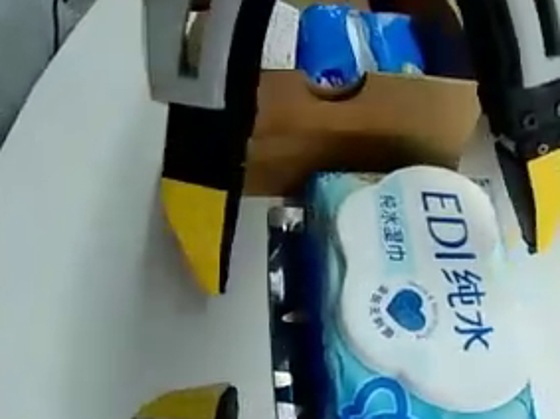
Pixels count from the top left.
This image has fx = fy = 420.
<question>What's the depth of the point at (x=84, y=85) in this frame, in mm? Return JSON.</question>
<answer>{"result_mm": 327}</answer>
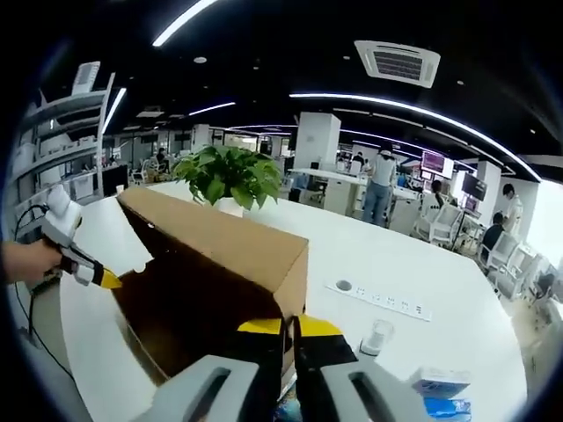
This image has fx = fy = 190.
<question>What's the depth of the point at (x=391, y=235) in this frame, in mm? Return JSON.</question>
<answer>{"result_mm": 807}</answer>
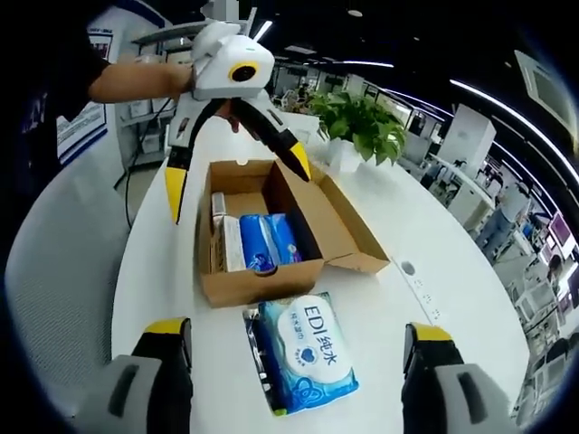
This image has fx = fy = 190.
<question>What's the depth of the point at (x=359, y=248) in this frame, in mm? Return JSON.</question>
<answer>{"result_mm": 377}</answer>
